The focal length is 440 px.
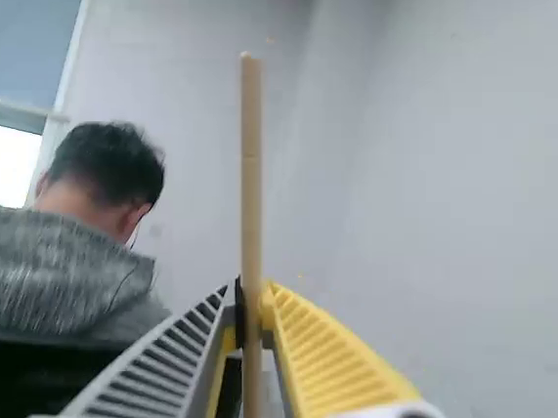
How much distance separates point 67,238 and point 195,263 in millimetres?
1201

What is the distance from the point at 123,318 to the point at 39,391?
0.455 feet

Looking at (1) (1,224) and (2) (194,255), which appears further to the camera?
(2) (194,255)

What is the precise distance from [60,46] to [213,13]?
59.5cm

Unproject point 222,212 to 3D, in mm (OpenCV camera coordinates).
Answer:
(-233, 14, 1817)

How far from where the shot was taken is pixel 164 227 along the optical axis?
5.689 feet

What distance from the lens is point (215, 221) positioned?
180.9 cm

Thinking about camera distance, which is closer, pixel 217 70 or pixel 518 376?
pixel 518 376

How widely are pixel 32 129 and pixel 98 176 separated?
1098mm

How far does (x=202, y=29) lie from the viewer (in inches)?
69.99

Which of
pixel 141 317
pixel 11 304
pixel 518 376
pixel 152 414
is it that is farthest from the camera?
pixel 518 376

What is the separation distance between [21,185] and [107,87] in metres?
0.466

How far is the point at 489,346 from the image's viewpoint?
0.915 m

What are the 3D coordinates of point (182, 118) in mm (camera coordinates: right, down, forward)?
(-384, -359, 1759)

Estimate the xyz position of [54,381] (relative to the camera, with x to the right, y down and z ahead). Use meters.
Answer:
(-0.266, 0.204, 0.523)

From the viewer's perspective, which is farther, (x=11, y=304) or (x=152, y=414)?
(x=11, y=304)

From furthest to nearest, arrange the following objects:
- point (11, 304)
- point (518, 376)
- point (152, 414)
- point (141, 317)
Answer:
point (518, 376), point (141, 317), point (11, 304), point (152, 414)

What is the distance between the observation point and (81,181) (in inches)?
26.52

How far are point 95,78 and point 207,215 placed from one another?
2.169 feet

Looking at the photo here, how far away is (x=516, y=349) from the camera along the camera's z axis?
86.1cm

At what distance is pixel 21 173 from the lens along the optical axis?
1.564 metres

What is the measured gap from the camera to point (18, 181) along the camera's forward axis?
5.119 ft

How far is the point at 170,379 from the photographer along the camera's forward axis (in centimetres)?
8.8
